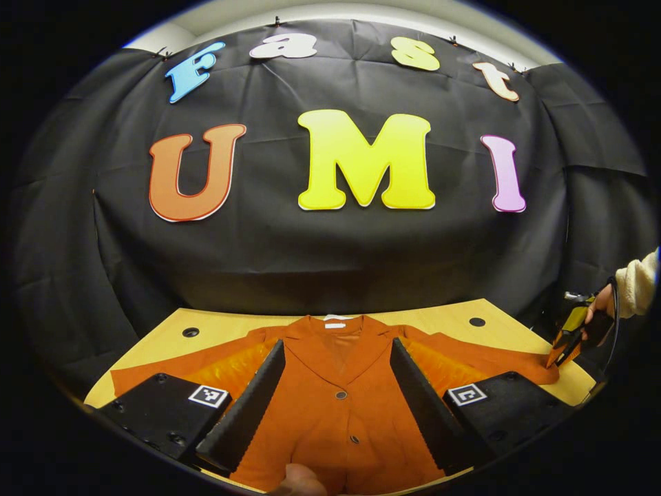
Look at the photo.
Q1. In the actual world, the surface at column 379, row 381 is how far from the surface at column 454, row 324, in m? Round it.
A1. 0.32 meters.

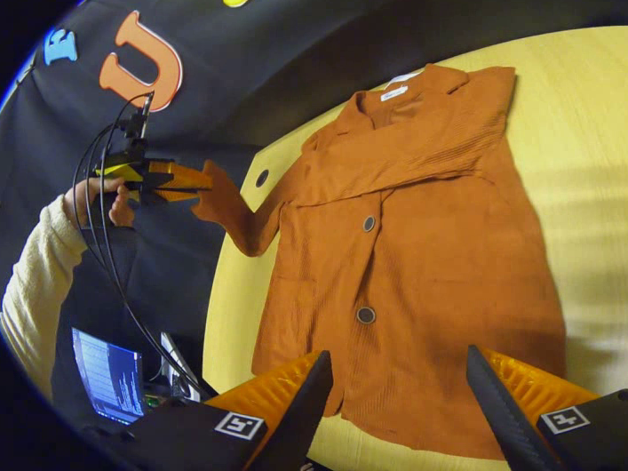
Q2. In the actual world, the surface at column 416, row 221 is how far from the surface at column 455, row 113, in m? Round it.
A2. 0.17 meters.

